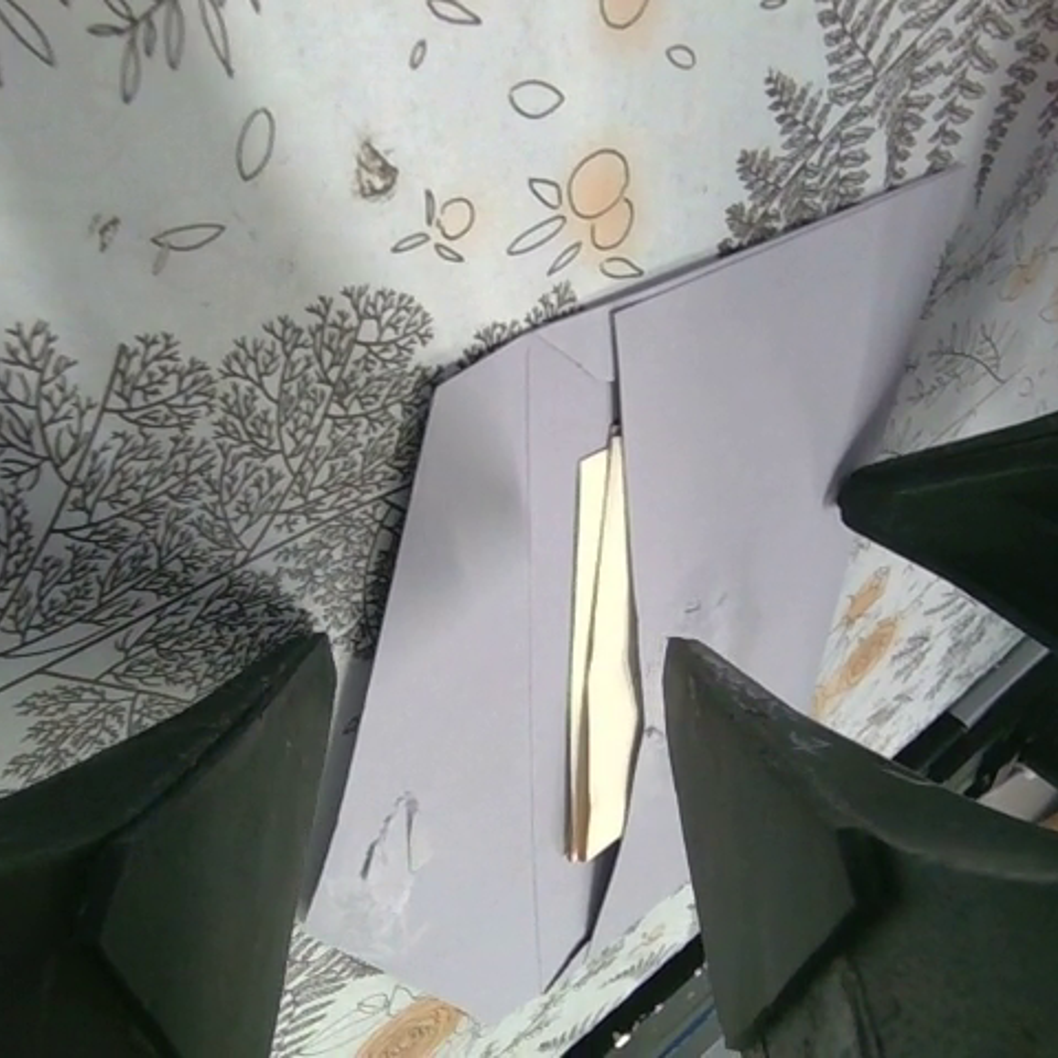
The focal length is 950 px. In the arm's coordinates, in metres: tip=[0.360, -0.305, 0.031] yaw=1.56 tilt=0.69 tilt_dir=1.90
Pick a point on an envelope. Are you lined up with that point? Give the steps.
Envelope: pixel (741, 362)
Where the gripper would land if lowered vertically: (425, 598)
Error right in the image ~ 0.072 m
Error up in the image ~ 0.023 m
Image right, in the arm's axes = (cos(yaw), sin(yaw)) = (cos(1.56), sin(1.56)) = (0.011, 1.000)
Image up, in the arm's axes = (-sin(yaw), cos(yaw)) = (-1.000, 0.011)
Move = error right * image right + error up * image up = 0.072 * (0.011, 1.000) + 0.023 * (-1.000, 0.011) = (-0.022, 0.072) m
New position = tip + move = (0.360, -0.305) + (-0.022, 0.072) = (0.338, -0.233) m
Length of the move = sqrt((-0.022)**2 + 0.072**2) = 0.075 m
Lined up (within 0.02 m)? 0.075 >= 0.02, so no
